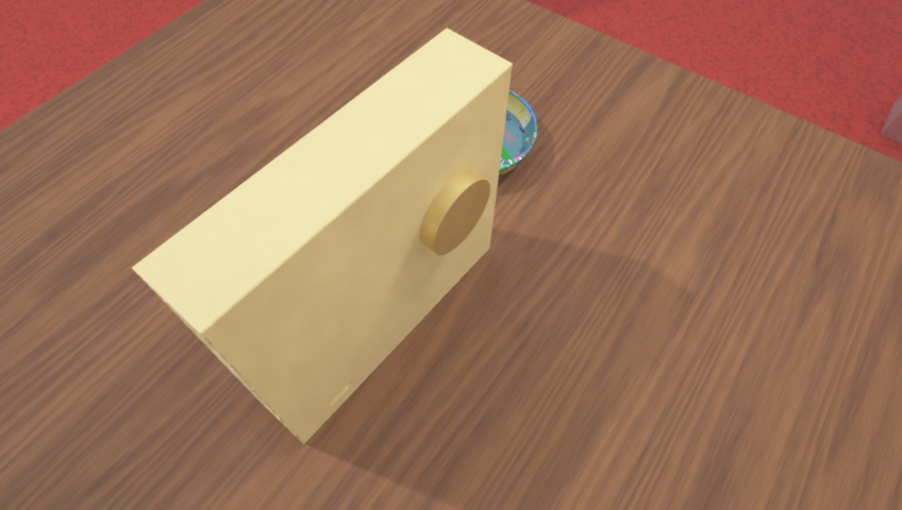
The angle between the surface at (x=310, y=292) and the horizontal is 90°.
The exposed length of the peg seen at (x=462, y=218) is 0.9 centimetres.
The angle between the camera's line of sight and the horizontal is 59°.
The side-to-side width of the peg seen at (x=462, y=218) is 4.5 centimetres.
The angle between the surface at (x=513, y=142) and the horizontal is 0°.
